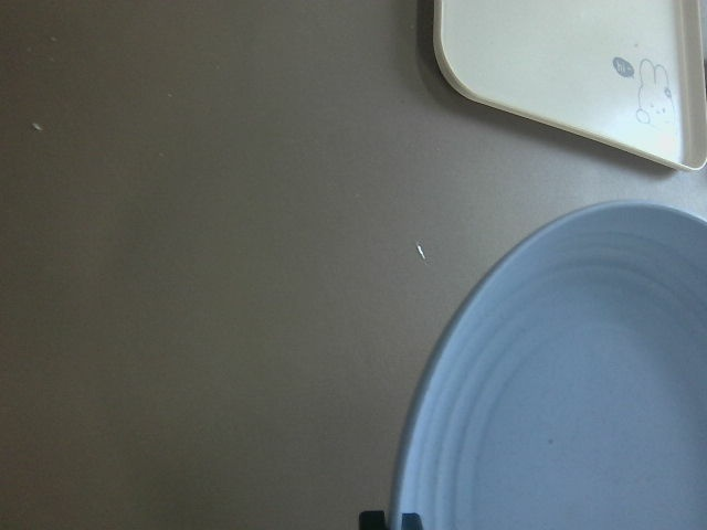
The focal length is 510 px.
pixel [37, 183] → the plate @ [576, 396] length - 0.24 metres
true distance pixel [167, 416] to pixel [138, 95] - 0.15 metres
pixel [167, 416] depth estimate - 0.23 metres
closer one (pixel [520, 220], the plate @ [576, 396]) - the plate @ [576, 396]
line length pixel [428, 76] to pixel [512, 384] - 0.21 metres
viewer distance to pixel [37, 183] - 0.22 metres
